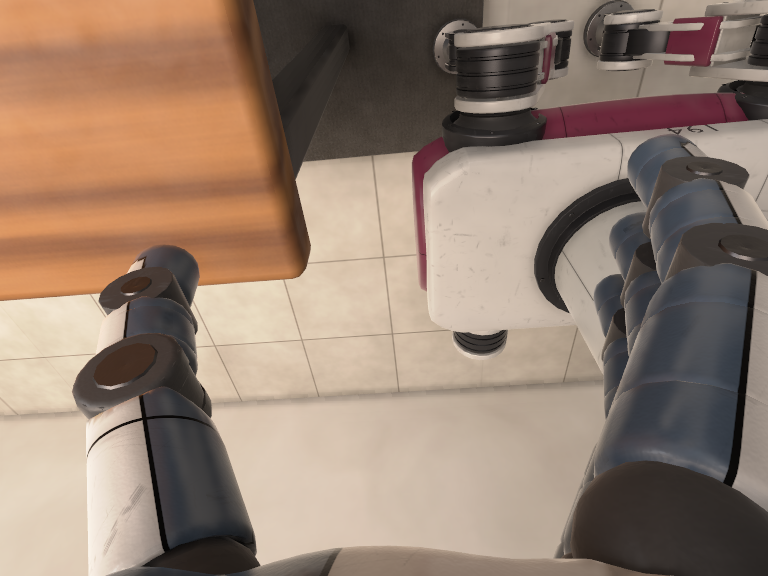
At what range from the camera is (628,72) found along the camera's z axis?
0.893 m

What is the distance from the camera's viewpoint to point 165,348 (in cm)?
9.2

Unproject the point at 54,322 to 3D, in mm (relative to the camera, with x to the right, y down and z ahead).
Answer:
(-1057, 111, 1337)

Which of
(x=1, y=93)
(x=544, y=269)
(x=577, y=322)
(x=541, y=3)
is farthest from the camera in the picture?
(x=541, y=3)

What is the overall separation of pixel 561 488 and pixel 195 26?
1.390 meters

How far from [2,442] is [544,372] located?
6.554ft

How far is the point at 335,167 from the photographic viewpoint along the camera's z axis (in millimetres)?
1022

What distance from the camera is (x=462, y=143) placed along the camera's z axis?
1.585 ft

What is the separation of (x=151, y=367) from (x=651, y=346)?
0.091 metres

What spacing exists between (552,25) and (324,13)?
1.497 ft

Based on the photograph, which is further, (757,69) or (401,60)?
(401,60)

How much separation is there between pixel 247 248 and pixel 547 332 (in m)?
1.285

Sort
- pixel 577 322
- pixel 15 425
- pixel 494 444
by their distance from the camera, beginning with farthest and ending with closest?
pixel 15 425 > pixel 494 444 > pixel 577 322

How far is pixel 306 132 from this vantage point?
385mm

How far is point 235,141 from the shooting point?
20.8 cm

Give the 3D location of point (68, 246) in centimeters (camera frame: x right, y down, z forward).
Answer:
(-18.6, -2.4, 24.6)

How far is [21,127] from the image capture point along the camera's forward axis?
0.670ft

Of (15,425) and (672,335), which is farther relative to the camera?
(15,425)

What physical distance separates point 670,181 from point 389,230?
1.048 m

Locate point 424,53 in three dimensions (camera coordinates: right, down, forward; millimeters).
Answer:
(83, -483, 858)

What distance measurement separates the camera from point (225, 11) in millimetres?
176

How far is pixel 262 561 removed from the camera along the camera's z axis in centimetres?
114.1

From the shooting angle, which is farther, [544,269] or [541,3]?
[541,3]
